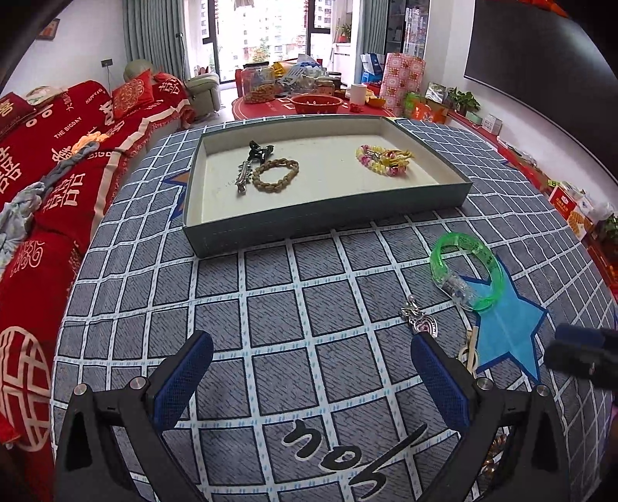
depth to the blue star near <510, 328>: 14.2 centimetres
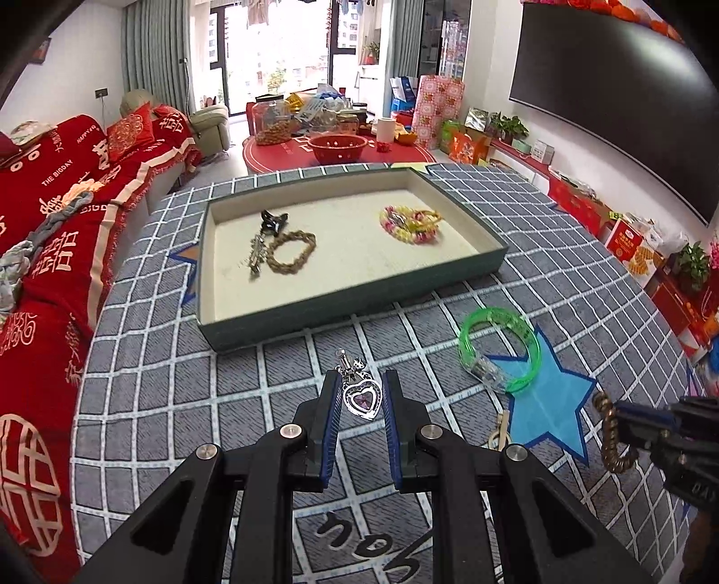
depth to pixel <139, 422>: 14.7 centimetres
